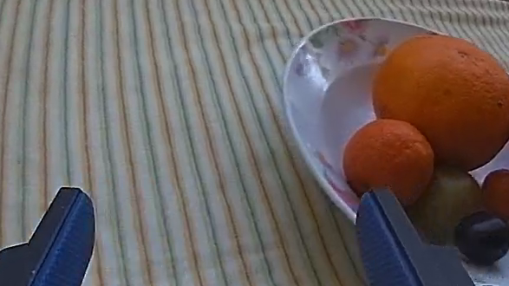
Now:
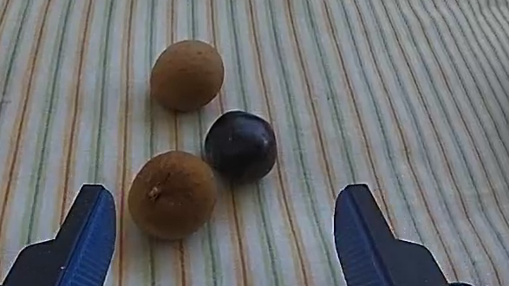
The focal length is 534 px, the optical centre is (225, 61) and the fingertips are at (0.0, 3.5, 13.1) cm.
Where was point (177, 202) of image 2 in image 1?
out of view
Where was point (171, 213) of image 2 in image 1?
out of view
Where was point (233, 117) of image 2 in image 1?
out of view
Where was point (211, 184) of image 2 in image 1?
out of view
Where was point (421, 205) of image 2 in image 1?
[96, 272]
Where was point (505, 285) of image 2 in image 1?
out of view
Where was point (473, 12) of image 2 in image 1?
[234, 50]
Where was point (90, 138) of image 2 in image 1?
out of view
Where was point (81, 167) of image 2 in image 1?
out of view
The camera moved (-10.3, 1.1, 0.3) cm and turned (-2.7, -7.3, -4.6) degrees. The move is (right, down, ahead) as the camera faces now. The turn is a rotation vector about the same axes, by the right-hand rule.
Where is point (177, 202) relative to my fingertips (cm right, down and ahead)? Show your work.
Match in image 1: out of view, so can't triangulate
Depth by eye ≈ 14.7 cm
Right of the camera = (x - centre x) · depth / focal length = (177 - 225) · 14.7 / 534 = -1.3 cm
Down from the camera = (y - centre y) · depth / focal length = (202 - 61) · 14.7 / 534 = 3.9 cm
From the fingertips = (right, down, depth) - fingertips = (-1.3, 3.9, 14.7) - (0.0, 3.5, 13.1) = (-1.3, 0.4, 1.6) cm
Between the fingers? maybe
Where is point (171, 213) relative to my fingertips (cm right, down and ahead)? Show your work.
Match in image 1: out of view, so can't triangulate
Depth by eye ≈ 14.6 cm
Right of the camera = (x - centre x) · depth / focal length = (171 - 225) · 14.6 / 534 = -1.5 cm
Down from the camera = (y - centre y) · depth / focal length = (213 - 61) · 14.6 / 534 = 4.2 cm
From the fingertips = (right, down, depth) - fingertips = (-1.5, 4.2, 14.6) - (0.0, 3.5, 13.1) = (-1.5, 0.7, 1.5) cm
Between the fingers? maybe
